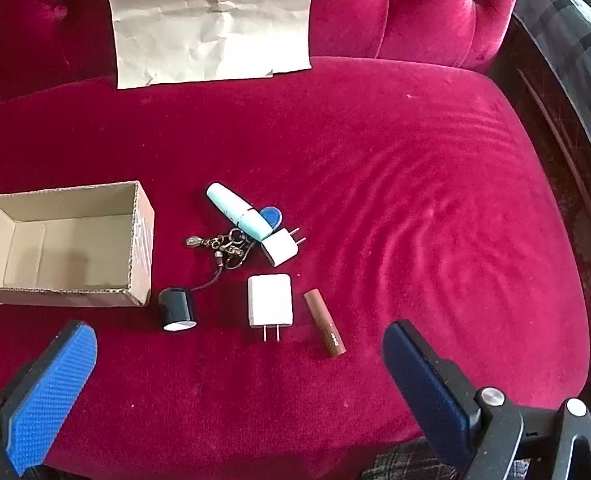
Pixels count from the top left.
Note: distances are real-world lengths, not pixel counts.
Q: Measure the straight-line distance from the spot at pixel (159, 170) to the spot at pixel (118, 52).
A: Approximately 8.9 inches.
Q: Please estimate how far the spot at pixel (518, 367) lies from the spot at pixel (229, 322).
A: ~14.2 inches
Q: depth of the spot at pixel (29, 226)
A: Close to 13.7 inches.
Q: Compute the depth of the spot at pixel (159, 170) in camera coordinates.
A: The spot at pixel (159, 170) sits about 15.8 inches away.
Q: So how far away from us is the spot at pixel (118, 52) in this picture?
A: About 16.7 inches.
